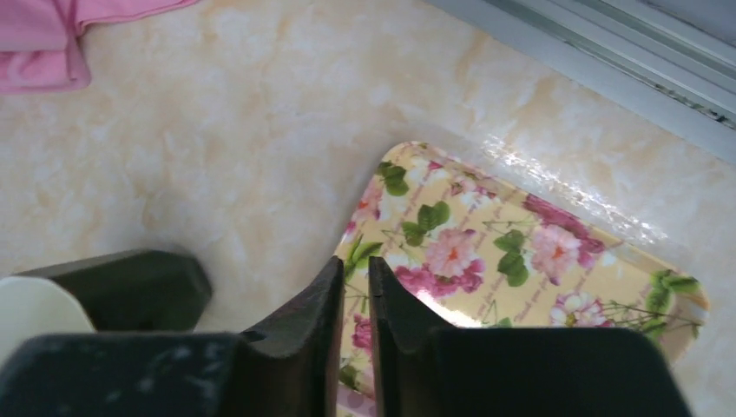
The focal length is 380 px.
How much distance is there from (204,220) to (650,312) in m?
0.315

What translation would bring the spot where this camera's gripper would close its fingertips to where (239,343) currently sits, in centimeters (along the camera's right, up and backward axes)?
(-0.8, 0.9, 11.5)

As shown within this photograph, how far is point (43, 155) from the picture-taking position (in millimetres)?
317

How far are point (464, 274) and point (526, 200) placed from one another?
0.062 meters

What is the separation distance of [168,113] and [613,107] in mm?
312

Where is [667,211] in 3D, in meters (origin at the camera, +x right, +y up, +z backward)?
(0.183, 0.000, -0.226)

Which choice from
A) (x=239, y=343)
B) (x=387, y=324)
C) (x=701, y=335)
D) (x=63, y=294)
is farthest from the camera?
(x=701, y=335)

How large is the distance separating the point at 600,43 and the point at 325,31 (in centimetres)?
17.9

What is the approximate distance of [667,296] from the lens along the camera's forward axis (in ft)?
0.756

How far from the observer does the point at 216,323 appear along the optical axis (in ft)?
0.976

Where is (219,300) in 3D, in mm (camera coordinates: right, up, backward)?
(-118, -70, -295)

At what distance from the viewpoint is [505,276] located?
0.813 ft

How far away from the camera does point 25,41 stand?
26.3cm

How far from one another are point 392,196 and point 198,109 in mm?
163

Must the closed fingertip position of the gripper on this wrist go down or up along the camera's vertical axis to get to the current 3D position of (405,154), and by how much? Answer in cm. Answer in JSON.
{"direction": "up", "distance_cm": 5.9}

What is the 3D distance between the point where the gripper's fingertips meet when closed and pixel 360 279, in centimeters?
12.2

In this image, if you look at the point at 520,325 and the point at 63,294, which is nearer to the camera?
the point at 63,294

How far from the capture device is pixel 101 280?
0.206 metres

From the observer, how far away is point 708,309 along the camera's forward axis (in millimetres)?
226

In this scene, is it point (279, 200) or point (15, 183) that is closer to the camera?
point (279, 200)

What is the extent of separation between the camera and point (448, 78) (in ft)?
0.805

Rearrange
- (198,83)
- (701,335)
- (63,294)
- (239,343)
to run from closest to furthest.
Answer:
(239,343) < (63,294) < (701,335) < (198,83)

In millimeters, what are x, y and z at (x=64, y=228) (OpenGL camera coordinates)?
(-261, -15, -319)

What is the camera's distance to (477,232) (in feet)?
0.816

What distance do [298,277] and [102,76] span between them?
22.6 cm

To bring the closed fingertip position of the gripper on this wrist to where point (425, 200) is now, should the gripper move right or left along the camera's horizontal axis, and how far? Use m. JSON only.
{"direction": "right", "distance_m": 0.043}
